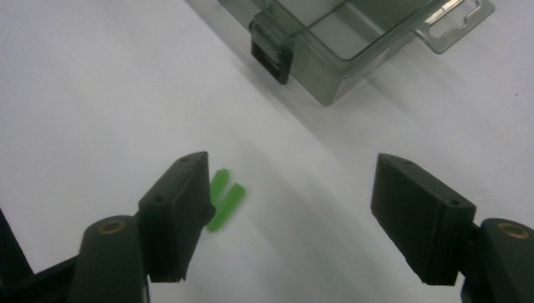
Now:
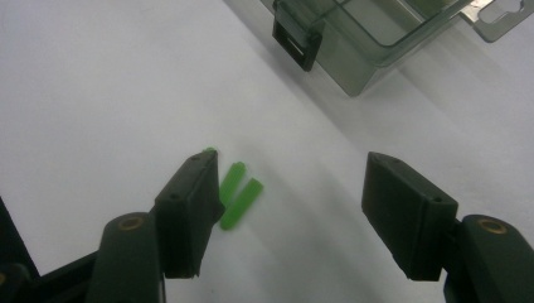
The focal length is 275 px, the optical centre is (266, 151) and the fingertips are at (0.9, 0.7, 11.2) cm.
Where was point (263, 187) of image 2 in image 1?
[247, 191]
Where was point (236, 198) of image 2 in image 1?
[221, 202]
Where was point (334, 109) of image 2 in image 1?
[310, 118]
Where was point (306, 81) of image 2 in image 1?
[283, 93]
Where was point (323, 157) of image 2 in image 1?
[301, 162]
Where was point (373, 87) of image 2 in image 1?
[344, 97]
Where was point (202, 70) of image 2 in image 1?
[187, 85]
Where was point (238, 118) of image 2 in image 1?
[221, 128]
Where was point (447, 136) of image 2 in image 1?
[413, 139]
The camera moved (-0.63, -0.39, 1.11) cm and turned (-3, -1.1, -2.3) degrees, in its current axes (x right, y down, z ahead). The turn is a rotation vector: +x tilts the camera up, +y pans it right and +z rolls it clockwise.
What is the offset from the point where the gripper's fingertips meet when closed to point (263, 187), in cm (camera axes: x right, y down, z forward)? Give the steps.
Match in image 1: (247, 191)
Lens distortion: small
Corrected for the turn = (247, 191) rotated by (3, 1.1, 2.3) degrees = (251, 176)
Shift in x = 251 - 263 = -12 px
Pixels from centre = 251 - 266 = -15 px
Depth = (focal length × move right - pixels from centre × move ahead) / shift = (275 × (-0.63) - (-15) × 1.11) / (-12) = (-173.25 - (-16.65)) / (-12) = -156.6 / (-12) = 13.0 cm
Right of the camera = (x - centre x) × depth / focal length = (263 - 266) × 13.0 / 275 = -0.1 cm
Down from the camera = (y - centre y) × depth / focal length = (187 - 151) × 13.0 / 275 = 1.7 cm
From the fingertips = (right, down, depth) - fingertips = (-0.1, 1.7, 13.0) - (0.9, 0.7, 11.2) = (-1.0, 1.0, 1.8) cm
Between the fingers? maybe
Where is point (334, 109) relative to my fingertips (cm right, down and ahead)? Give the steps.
Match in image 1: (310, 118)
Lens distortion: small
Corrected for the turn = (310, 118) rotated by (3, 1.1, 2.3) degrees = (317, 105)
Shift in x = 317 - 334 = -17 px
Pixels from centre = 317 - 266 = 51 px
Depth = (focal length × move right - pixels from centre × move ahead) / shift = (275 × (-0.63) - 51 × 1.11) / (-17) = (-173.25 - 56.61) / (-17) = -229.86 / (-17) = 13.5 cm
Right of the camera = (x - centre x) × depth / focal length = (334 - 266) × 13.5 / 275 = 3.3 cm
Down from the camera = (y - centre y) × depth / focal length = (109 - 151) × 13.5 / 275 = -2.1 cm
From the fingertips = (right, down, depth) - fingertips = (3.3, -2.1, 13.5) - (0.9, 0.7, 11.2) = (2.4, -2.8, 2.3) cm
Between the fingers? no
